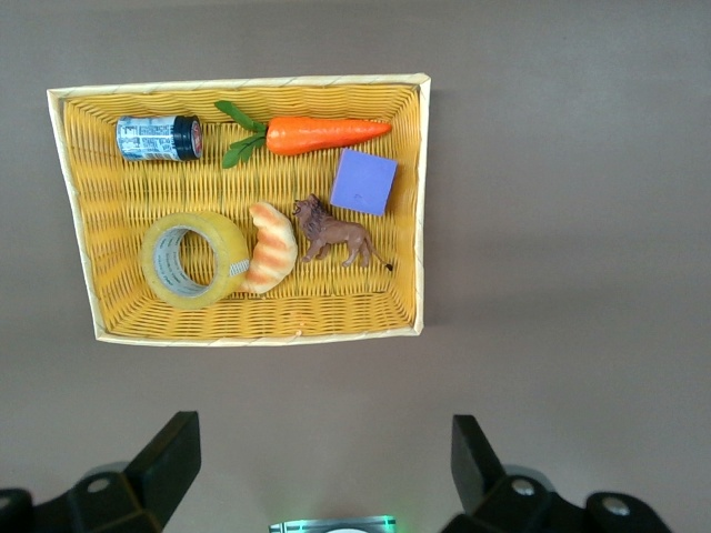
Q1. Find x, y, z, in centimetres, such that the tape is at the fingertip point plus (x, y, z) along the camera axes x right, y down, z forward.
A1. (-21.0, -4.6, 33.6)

